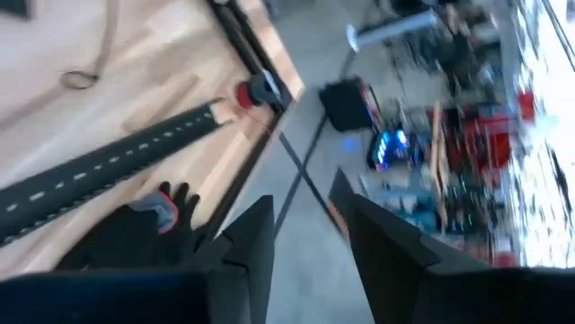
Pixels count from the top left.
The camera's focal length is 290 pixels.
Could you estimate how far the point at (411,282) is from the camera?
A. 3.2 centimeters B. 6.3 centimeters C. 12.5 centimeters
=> B
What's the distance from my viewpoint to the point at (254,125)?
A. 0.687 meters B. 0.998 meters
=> A
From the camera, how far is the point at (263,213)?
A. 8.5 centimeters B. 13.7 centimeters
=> A
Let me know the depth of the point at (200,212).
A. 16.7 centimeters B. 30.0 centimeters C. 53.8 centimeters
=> C
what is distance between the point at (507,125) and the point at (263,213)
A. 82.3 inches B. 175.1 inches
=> B
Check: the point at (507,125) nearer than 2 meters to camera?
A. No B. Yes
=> A
